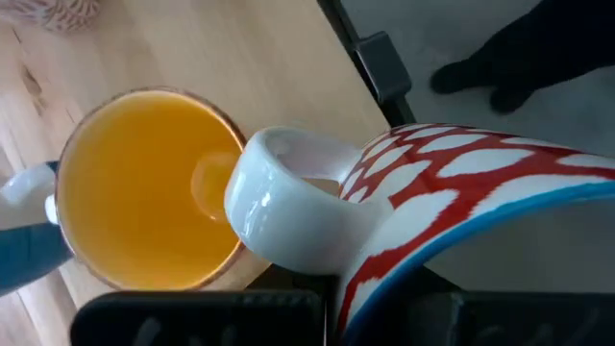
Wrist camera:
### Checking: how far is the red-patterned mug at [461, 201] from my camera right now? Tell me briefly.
2.3 inches, roughly.

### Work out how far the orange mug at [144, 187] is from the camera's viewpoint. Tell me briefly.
It's 6.5 inches away.

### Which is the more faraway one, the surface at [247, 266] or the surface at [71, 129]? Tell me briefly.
That's the surface at [71, 129].

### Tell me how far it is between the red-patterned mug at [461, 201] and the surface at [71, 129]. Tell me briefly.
Looks like 13.5 inches.

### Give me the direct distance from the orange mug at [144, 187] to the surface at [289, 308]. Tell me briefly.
approx 6.1 inches

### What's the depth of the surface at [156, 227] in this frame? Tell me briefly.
Somewhere near 6.4 inches.

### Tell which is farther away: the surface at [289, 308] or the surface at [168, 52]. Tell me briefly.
It would be the surface at [168, 52].

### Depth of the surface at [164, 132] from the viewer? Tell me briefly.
I'd estimate 6.1 inches.

